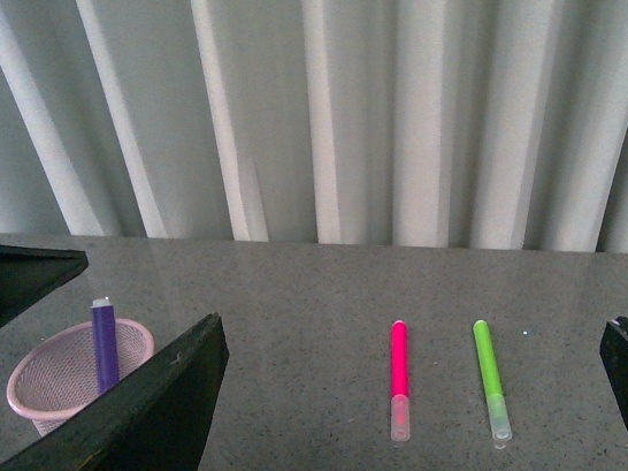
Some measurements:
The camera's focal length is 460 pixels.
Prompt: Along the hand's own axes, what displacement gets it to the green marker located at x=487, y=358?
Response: right by 106 mm, down by 263 mm, forward by 245 mm

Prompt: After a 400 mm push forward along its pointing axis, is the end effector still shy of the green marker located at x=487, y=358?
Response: no

